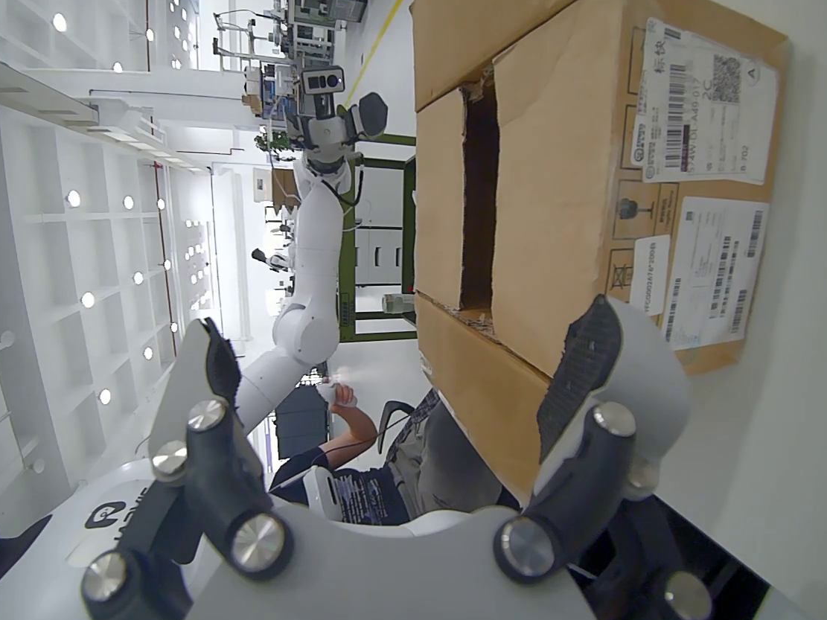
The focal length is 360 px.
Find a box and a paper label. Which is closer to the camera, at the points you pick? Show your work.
Box: at (559, 184), depth ~ 22.8 cm
Paper label: at (705, 97), depth ~ 19.1 cm
Compare the depths: 19.1 < 22.8
Answer: paper label
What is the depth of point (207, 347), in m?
0.099
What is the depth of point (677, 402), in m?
0.074
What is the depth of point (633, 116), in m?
0.181
